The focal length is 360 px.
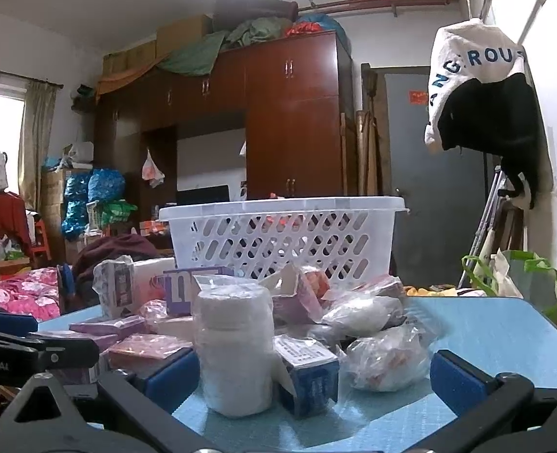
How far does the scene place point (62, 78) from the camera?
353.1cm

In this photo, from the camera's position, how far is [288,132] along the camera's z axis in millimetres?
2777

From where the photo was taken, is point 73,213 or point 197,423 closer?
point 197,423

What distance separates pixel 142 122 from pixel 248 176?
1.358m

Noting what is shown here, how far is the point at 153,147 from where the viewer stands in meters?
3.496

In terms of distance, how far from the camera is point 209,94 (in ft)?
10.001

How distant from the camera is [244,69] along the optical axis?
9.528 ft

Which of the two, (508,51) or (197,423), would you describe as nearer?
(197,423)

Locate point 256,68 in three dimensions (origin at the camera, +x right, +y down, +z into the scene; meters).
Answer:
(-0.209, -1.333, 2.861)

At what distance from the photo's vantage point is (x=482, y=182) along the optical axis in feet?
8.371

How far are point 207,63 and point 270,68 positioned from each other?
63.0cm

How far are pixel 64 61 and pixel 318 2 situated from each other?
2.986 m

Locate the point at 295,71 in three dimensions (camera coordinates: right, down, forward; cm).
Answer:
(11.0, -124.9, 273.6)

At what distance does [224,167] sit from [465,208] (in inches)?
88.37

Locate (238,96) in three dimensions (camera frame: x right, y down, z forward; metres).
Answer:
(-0.350, -1.100, 2.937)

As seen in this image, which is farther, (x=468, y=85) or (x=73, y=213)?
(x=73, y=213)

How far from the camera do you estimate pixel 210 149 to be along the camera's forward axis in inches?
141.79

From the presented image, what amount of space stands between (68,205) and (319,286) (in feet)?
12.026

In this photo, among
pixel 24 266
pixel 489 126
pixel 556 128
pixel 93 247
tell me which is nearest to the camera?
pixel 556 128

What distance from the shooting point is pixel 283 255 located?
0.395 meters

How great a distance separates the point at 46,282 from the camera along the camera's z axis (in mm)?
1663

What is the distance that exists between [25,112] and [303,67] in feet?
9.872

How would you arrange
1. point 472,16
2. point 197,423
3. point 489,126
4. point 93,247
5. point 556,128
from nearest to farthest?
point 197,423 → point 556,128 → point 489,126 → point 93,247 → point 472,16
